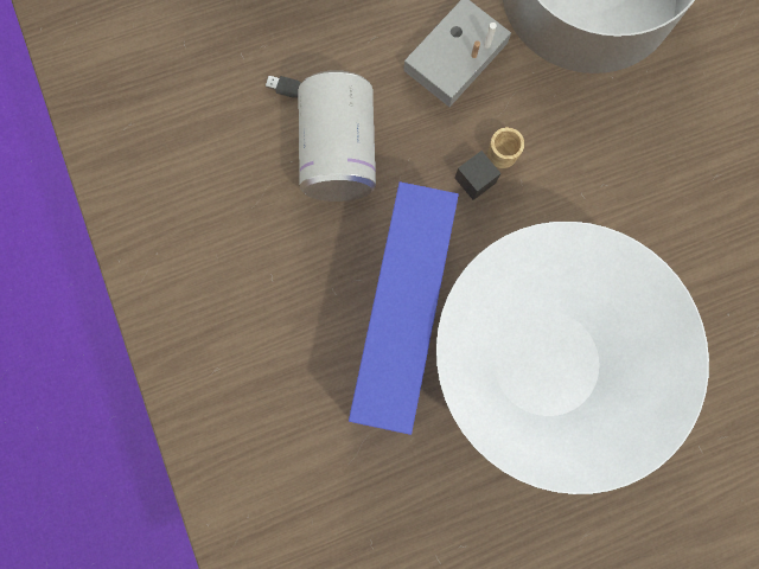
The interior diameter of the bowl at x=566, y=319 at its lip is 228 millimeters.
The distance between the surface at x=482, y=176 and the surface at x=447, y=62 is 130 millimeters.
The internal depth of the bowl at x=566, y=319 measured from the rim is 95 millimeters.
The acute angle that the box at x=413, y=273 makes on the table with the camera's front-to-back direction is 10 degrees.
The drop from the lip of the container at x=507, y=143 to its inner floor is 27 millimeters.
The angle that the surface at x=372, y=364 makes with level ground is 0 degrees.
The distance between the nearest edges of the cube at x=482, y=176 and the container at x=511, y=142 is 8 millimeters.
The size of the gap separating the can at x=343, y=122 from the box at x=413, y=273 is 25 millimeters.
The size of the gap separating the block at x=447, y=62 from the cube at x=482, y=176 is 65 millimeters.
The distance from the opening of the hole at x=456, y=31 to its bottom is 11 millimeters.
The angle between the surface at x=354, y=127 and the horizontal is 29 degrees.
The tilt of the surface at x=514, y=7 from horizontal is 89 degrees.
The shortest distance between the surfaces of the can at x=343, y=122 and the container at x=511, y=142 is 116 millimeters.
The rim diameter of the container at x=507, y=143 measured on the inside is 27 millimeters.
